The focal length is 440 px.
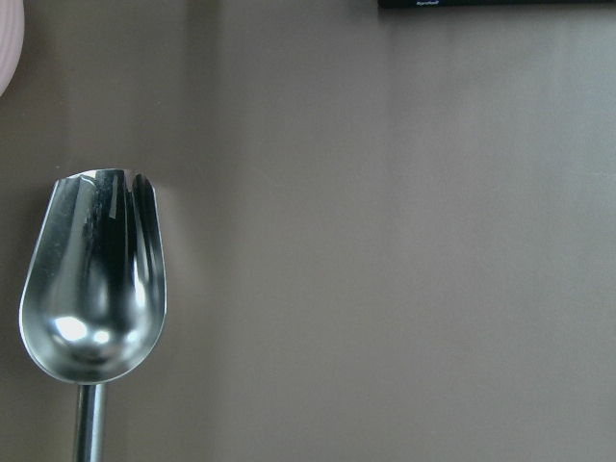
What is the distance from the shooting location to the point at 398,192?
1.086 ft

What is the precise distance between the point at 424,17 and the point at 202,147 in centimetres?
18.7

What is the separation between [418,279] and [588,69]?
0.653ft

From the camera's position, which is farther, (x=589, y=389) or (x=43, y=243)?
(x=589, y=389)

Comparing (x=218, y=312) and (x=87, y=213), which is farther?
(x=218, y=312)

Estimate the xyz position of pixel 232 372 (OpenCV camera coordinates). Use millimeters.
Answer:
(-58, 109, 338)

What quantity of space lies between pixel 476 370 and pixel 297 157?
0.696ft

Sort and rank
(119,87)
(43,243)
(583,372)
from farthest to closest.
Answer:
(583,372), (119,87), (43,243)

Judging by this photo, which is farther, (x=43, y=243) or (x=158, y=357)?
(x=158, y=357)

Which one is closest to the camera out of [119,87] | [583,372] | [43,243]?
[43,243]

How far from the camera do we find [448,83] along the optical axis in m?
0.326

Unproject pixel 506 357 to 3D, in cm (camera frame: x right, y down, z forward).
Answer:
(15.2, 9.8, 34.2)

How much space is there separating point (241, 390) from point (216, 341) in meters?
0.043

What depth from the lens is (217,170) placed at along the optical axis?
32.7 cm

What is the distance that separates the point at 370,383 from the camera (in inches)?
13.44

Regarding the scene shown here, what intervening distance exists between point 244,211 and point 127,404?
17.3 centimetres

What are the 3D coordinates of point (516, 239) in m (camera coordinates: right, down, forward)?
(0.156, 0.007, 0.335)

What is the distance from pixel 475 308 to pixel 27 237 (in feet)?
1.116

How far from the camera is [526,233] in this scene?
335 millimetres

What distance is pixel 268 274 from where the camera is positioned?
1.094 feet

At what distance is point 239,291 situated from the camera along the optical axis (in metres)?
0.334

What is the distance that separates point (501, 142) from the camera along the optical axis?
33.0 centimetres

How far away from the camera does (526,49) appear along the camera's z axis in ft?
1.066
